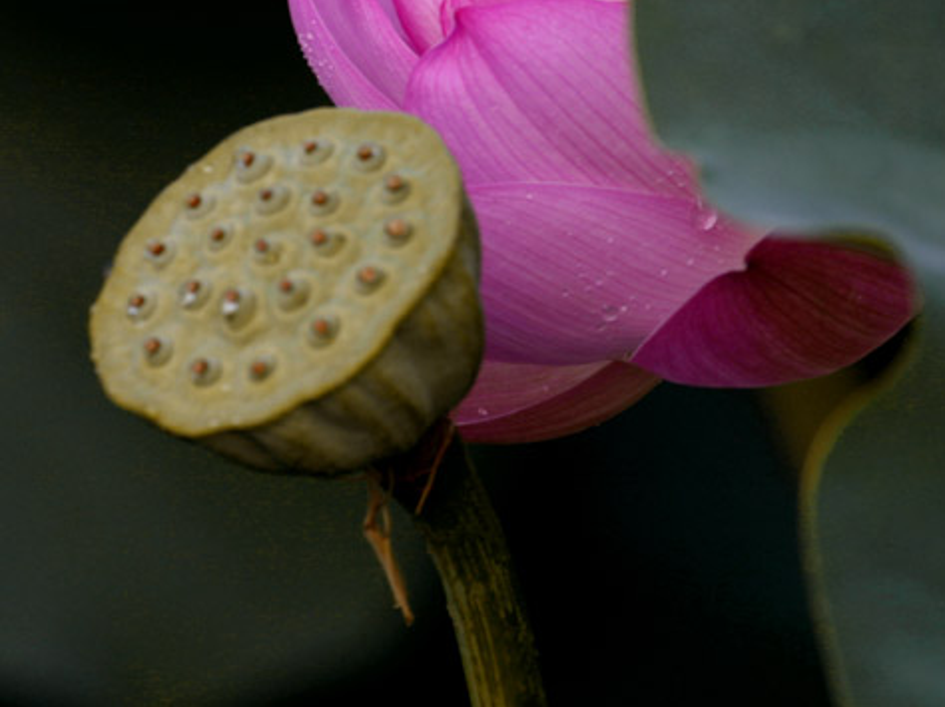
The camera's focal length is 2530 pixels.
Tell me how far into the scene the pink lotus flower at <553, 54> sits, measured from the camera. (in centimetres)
Approx. 39.4 centimetres
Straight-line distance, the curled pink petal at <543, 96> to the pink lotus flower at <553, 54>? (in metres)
Approx. 0.007 metres
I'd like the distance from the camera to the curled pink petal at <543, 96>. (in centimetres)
Approx. 39.6 centimetres
